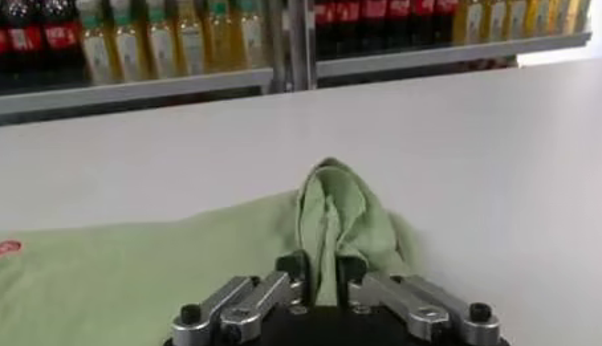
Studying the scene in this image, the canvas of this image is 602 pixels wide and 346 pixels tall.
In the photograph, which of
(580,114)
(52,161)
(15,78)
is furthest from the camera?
(15,78)

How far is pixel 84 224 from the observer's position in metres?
0.35

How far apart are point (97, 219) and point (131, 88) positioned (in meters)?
0.73

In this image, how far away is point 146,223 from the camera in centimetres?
32.7

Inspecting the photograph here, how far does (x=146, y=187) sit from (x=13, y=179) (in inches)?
5.56

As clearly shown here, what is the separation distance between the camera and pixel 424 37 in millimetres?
1197

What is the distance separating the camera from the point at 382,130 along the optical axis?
1.658ft

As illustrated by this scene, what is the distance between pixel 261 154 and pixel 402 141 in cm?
15.4

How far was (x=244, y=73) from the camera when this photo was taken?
3.481 feet

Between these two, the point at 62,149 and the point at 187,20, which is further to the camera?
the point at 187,20

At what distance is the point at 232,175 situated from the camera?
41.7 cm

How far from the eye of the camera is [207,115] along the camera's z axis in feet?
1.87

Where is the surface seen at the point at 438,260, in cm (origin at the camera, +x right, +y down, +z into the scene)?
(9.2, 5.8, 29.6)

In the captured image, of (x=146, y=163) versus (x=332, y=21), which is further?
(x=332, y=21)

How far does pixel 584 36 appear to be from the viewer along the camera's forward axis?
1.31 meters

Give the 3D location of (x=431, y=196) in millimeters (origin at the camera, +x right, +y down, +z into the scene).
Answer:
(110, 20, 372)

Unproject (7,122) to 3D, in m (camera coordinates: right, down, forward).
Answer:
(-0.768, -0.132, 1.120)

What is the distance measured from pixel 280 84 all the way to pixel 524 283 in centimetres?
86.6

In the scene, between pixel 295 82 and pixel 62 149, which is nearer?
pixel 62 149

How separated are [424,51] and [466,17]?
0.16m

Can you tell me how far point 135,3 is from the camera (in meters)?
1.02

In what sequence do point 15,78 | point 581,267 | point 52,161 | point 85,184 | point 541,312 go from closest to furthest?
point 541,312
point 581,267
point 85,184
point 52,161
point 15,78

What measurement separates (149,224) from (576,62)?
2.508 feet
